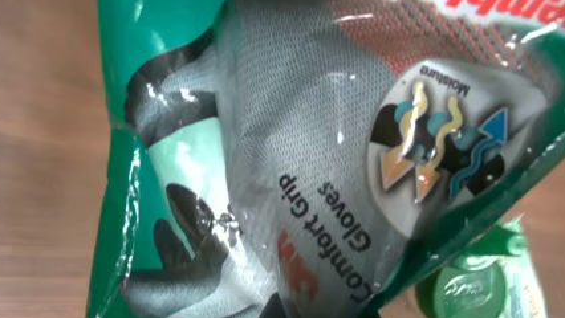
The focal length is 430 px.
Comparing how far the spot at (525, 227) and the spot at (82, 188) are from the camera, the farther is the spot at (525, 227).
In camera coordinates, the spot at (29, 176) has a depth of 32 centimeters.
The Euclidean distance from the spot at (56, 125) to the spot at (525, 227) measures 43 centimeters.
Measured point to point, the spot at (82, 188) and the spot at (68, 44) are 11 centimeters apart.
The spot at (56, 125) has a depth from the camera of 32 centimeters.
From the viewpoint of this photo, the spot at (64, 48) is 32 centimeters away.
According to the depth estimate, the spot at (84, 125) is 33 centimeters from the camera.
